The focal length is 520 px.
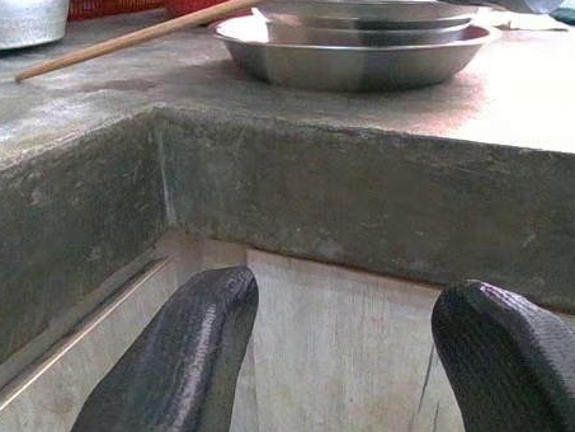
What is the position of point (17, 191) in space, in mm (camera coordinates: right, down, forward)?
(-105, -9, 206)

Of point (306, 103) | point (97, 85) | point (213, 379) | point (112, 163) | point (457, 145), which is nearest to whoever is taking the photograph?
point (213, 379)

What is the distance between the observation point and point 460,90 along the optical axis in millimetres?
304

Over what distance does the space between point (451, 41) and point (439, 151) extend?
0.333 ft

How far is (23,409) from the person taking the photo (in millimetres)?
227

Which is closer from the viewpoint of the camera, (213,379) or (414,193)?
(213,379)

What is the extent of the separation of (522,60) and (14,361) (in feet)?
1.286

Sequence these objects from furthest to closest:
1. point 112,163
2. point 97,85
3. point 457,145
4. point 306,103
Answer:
1. point 97,85
2. point 306,103
3. point 112,163
4. point 457,145

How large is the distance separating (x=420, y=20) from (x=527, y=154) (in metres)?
0.099

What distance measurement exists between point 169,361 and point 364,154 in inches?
7.42

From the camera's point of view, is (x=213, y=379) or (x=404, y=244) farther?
(x=404, y=244)

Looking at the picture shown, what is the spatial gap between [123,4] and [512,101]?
579 millimetres

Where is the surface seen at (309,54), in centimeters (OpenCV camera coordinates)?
(1.2, -8.6, 27.8)

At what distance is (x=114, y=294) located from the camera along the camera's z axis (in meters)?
0.275

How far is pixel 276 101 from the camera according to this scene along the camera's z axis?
11.17 inches

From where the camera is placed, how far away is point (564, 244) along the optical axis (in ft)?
0.731

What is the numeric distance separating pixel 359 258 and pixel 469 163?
77mm

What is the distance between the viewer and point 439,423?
13.03 inches

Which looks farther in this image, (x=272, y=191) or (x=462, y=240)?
(x=272, y=191)

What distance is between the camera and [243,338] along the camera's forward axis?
0.299ft

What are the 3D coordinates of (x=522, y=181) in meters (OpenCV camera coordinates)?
(0.102, -0.015, 0.218)

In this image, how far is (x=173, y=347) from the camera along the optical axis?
69 millimetres

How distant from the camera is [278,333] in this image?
0.346 metres
